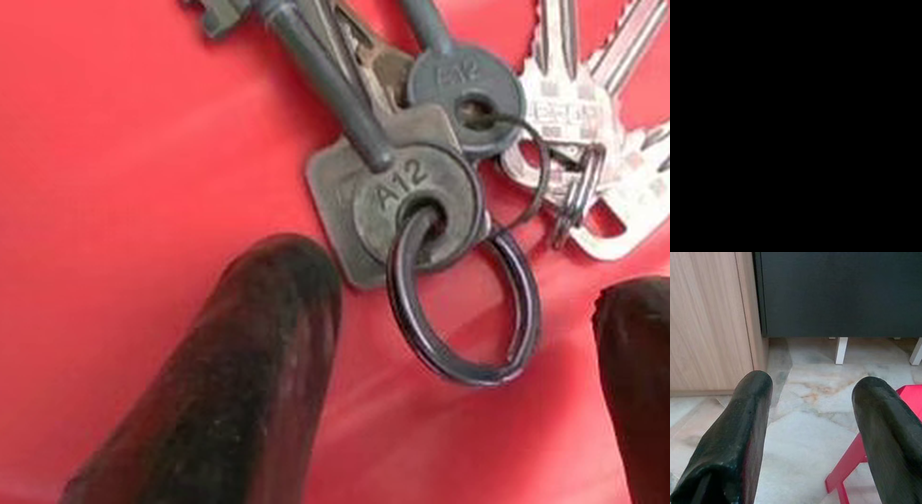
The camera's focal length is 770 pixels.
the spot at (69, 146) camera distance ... 0.11 m.
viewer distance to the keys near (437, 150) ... 0.11 m.
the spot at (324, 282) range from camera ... 0.09 m.
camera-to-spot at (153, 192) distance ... 0.11 m.
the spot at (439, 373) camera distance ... 0.11 m.
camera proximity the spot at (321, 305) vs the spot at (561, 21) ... The spot at (321, 305).
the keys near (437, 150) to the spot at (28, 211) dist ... 0.06 m.
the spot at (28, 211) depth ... 0.11 m.
